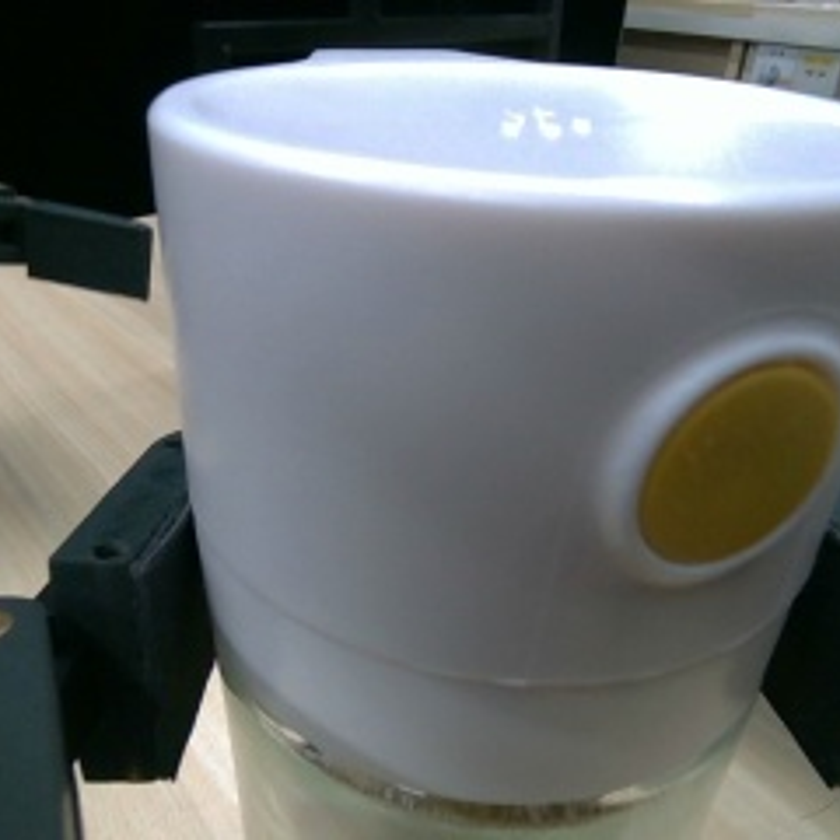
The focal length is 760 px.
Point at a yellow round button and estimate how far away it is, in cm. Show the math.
Pixel: (736, 470)
Edge pixels: (653, 548), (826, 375)
Span in the image = sqrt((826 - 653)^2 + (548 - 375)^2) = 245 px
Real span: about 1.7 cm
Distance = focal length * real span / span in the image = 760 * 1.7 / 245 = 5.3 cm
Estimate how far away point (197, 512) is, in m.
0.07
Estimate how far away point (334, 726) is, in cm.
6.8
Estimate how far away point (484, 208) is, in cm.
4.4
